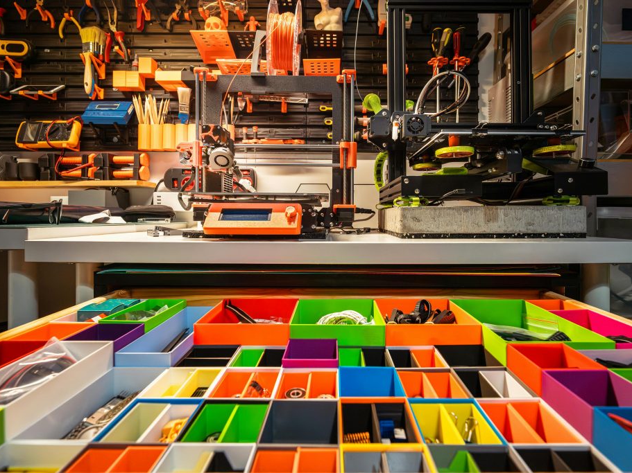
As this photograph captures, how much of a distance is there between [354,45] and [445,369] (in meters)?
3.08

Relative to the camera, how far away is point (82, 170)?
277 cm

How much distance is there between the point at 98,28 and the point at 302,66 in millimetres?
1962

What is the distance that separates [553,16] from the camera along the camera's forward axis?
206cm

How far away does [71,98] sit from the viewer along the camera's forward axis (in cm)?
309

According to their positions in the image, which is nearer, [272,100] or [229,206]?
[229,206]

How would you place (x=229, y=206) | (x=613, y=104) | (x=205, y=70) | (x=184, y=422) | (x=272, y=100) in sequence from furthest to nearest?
(x=272, y=100) > (x=613, y=104) > (x=205, y=70) > (x=229, y=206) > (x=184, y=422)

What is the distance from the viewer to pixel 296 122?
2943 mm

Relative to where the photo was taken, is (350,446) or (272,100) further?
(272,100)

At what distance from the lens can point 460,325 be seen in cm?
77

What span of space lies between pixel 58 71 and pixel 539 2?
417 cm

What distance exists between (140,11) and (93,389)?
3546 mm

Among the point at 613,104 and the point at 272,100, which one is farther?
the point at 272,100

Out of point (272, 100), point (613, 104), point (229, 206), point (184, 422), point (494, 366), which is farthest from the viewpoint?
point (272, 100)

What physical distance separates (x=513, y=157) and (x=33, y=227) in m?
1.56

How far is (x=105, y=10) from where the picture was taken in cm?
309

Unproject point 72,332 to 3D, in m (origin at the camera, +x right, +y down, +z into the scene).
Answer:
(-0.60, 0.24, 0.79)

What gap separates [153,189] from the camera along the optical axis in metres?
2.99

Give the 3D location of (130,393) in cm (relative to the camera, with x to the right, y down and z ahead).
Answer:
(-40, 33, 68)

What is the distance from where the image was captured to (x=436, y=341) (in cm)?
78

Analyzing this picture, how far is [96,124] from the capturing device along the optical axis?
115 inches

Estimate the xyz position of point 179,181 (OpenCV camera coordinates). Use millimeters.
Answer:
(-1208, -491, 2830)

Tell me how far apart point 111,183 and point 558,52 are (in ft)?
11.0
